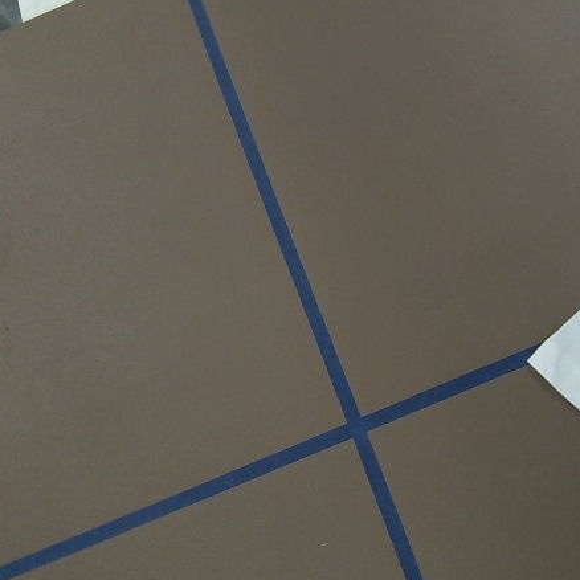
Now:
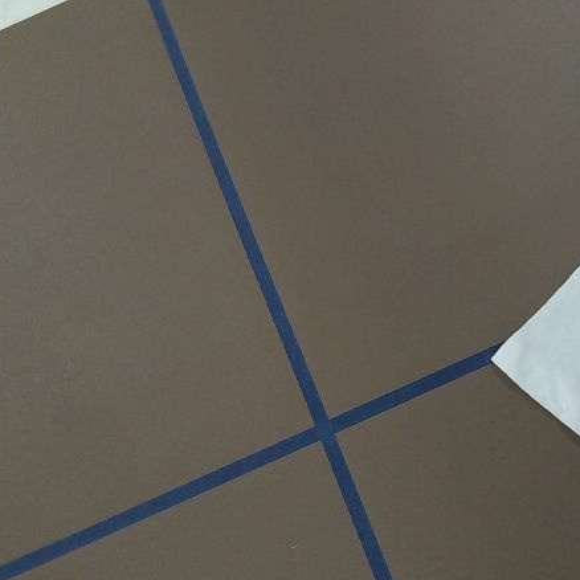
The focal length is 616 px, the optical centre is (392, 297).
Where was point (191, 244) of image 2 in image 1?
[225, 237]
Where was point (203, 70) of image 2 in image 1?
[239, 61]
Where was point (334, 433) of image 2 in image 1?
[366, 431]
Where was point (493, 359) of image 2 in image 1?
[529, 361]
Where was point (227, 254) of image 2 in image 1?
[260, 248]
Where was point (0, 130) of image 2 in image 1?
[34, 118]
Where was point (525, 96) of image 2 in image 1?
[566, 93]
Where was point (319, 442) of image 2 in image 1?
[351, 440]
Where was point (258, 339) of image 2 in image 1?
[291, 334]
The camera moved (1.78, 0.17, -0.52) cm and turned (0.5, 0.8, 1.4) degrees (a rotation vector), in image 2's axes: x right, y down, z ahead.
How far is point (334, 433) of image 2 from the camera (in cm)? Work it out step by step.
Same point in image 1: (366, 431)
Lens distortion: small
Without the rotation = (366, 431) rotated by (-0.5, -0.8, -1.4) degrees = (361, 437)
Disparity in x = 361 − 334 = 27 px
Pixels from centre = 361 − 392 = -31 px
Depth = (focal length × move right − pixels from centre × move ahead) / disparity = (616 × 1.78 − (-31) × (-0.52)) / 27 = (1096.48 − 16.12) / 27 = 1080.36 / 27 = 40.0 cm
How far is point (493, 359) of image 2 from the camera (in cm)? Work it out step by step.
Same point in image 1: (529, 361)
Lens distortion: small
Without the rotation = (529, 361) rotated by (-0.5, -0.8, -1.4) degrees = (522, 363)
Disparity in x = 522 − 493 = 29 px
Pixels from centre = 522 − 392 = 130 px
Depth = (focal length × move right − pixels from centre × move ahead) / disparity = (616 × 1.78 − 130 × (-0.52)) / 29 = (1096.48 − (-67.6)) / 29 = 1164.08 / 29 = 40.1 cm
